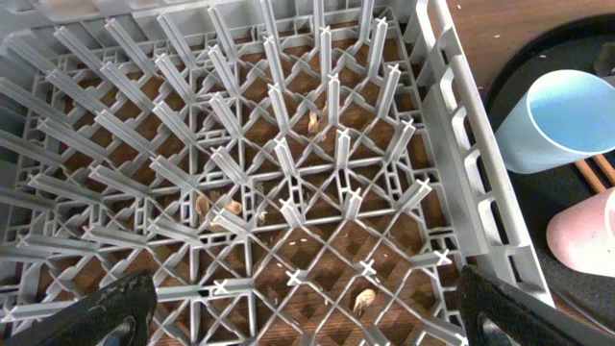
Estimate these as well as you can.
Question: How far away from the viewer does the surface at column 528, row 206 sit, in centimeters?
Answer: 31.2 centimeters.

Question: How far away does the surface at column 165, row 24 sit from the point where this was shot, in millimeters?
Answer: 330 millimeters.

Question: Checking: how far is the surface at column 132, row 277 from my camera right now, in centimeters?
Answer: 8.5 centimeters.

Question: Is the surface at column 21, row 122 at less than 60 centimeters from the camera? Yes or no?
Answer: Yes.

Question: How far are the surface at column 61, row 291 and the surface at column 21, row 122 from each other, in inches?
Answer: 8.5 inches.

